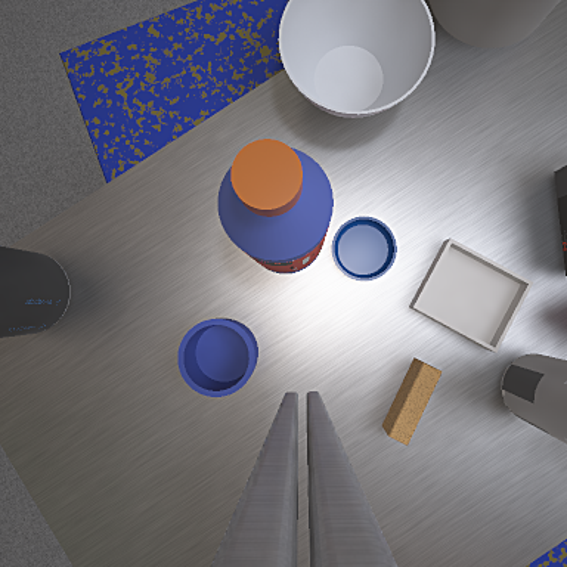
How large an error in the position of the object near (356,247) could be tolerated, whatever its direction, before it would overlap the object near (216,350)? About 3.3 inches.
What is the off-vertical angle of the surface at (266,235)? About 32 degrees.
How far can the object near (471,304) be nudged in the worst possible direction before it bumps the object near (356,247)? About 1.1 inches.
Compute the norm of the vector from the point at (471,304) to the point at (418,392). About 3.3 inches.
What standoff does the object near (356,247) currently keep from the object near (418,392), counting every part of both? About 2.7 inches.
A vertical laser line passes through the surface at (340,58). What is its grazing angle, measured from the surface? About 90 degrees.
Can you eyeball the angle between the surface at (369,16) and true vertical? About 29 degrees.
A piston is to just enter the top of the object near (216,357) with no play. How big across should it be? About 1.9 inches.
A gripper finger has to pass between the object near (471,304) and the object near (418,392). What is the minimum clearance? About 1.3 inches.
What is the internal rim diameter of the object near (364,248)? About 1.8 inches.
